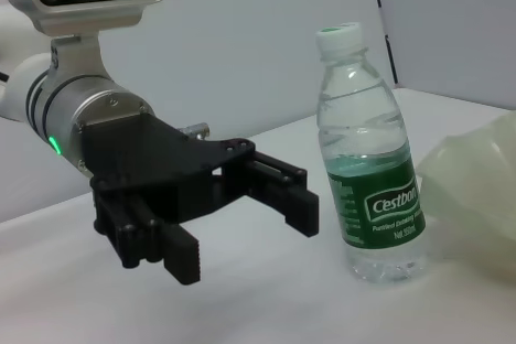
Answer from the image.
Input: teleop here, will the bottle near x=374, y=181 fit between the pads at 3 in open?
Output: Yes
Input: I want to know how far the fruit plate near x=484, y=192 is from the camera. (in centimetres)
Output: About 51.6 cm.
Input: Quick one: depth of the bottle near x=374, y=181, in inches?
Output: Depth: 17.3 in.
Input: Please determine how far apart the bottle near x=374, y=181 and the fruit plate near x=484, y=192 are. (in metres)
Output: ~0.125 m
